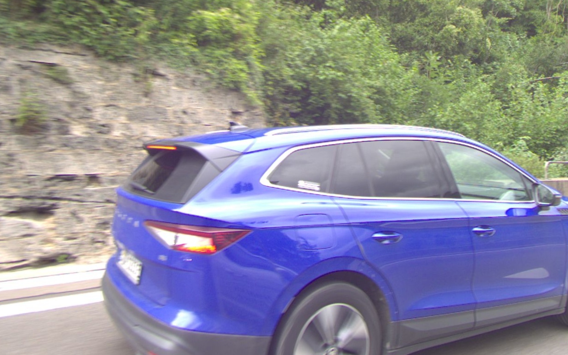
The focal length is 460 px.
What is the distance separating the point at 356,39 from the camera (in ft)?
42.0

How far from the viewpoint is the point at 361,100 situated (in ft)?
33.8

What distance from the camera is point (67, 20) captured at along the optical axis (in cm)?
615

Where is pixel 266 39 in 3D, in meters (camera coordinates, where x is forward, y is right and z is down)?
(8.46, -0.32, -2.51)

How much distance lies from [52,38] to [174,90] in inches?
72.7

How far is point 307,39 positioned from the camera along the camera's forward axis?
1033 cm

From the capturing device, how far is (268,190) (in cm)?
251

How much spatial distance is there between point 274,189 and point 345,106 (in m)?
7.96

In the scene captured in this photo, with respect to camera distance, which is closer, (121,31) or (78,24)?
(78,24)

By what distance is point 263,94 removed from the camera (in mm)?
8967

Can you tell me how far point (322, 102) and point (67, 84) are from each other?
5541 millimetres

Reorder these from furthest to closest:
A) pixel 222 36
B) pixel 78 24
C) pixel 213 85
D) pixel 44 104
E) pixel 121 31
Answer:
pixel 222 36 > pixel 213 85 > pixel 121 31 > pixel 78 24 > pixel 44 104

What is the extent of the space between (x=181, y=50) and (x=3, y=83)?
8.54ft

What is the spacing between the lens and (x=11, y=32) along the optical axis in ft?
18.9

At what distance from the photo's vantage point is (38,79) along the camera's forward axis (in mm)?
5843

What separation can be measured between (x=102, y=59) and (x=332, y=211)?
515 cm

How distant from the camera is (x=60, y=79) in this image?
6022 millimetres

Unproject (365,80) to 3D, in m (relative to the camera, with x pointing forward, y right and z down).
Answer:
(11.43, 2.05, -2.34)

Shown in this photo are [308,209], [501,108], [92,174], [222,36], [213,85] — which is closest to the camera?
[92,174]

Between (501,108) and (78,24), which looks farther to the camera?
(501,108)

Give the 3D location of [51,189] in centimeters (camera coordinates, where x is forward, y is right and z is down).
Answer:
(189, -99, 5)

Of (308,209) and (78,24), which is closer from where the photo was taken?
(308,209)

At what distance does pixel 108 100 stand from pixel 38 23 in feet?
4.55
